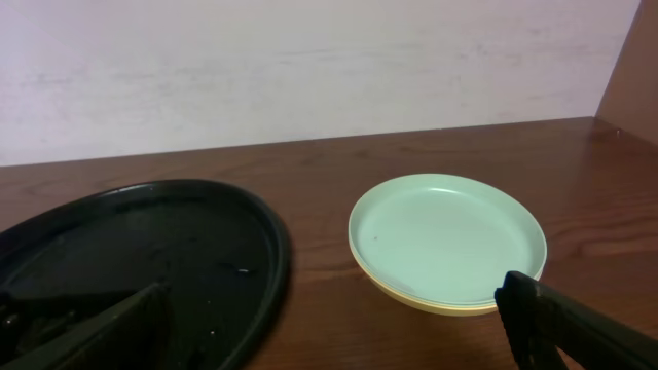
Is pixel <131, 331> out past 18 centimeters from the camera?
No.
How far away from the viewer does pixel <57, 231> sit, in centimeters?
About 41.1 centimeters.
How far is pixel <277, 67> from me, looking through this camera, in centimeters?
About 55.3 centimeters.
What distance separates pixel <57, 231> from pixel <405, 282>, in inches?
About 16.6 inches.
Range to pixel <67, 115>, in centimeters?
About 56.8 centimeters.
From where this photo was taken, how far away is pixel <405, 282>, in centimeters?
About 30.7 centimeters.
